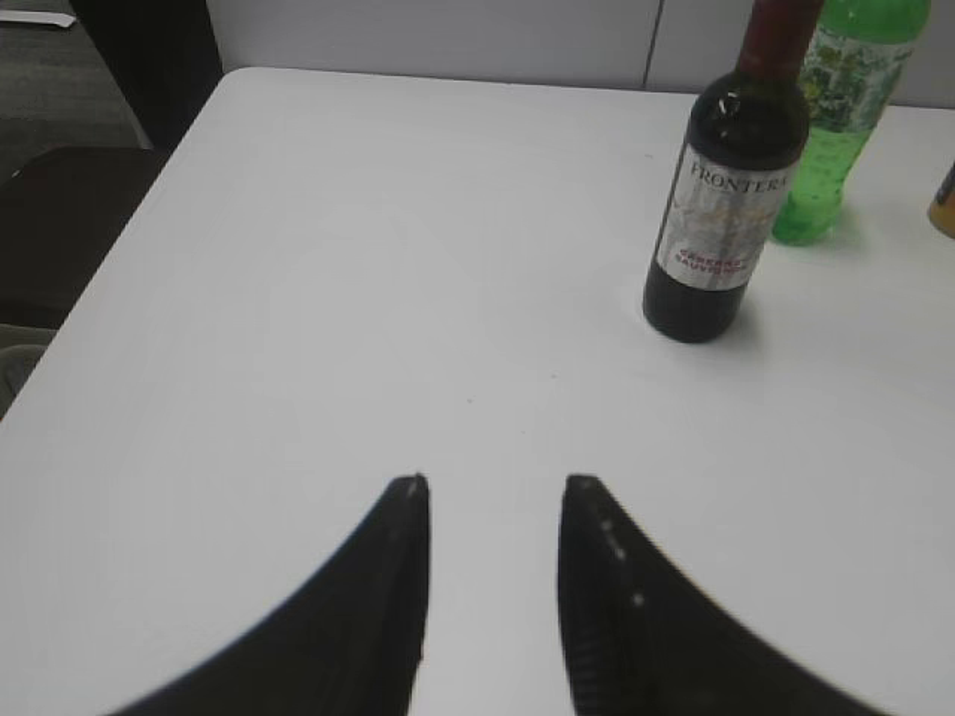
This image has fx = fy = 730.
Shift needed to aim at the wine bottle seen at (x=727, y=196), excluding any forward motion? About 12.0 cm to the right and 0.9 cm up.
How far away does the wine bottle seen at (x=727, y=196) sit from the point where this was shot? Roughly 37.1 cm from the viewpoint.
